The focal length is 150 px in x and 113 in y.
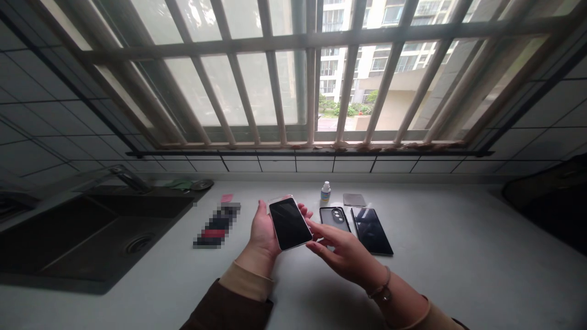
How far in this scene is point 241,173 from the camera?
641 millimetres

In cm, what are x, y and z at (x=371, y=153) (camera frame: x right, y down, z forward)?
(27.1, -6.0, 54.1)

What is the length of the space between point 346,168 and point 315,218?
0.292 metres

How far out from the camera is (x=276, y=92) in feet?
1.406

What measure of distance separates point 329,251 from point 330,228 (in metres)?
0.050

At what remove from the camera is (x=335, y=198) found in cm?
54.2

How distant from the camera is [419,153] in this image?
1.722 ft

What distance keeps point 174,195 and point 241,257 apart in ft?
1.627

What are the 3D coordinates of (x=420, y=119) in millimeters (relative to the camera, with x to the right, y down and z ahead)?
(589, -294, 705)

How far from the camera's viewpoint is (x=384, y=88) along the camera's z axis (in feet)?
1.319

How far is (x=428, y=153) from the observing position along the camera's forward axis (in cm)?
52.3

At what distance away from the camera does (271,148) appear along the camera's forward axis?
56.5cm

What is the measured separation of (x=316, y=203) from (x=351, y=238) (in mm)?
257

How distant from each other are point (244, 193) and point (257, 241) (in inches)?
12.81

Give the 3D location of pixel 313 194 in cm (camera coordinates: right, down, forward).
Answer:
(6.1, 14.7, 56.7)

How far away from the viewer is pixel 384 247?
373 millimetres

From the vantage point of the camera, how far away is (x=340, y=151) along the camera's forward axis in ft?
1.764
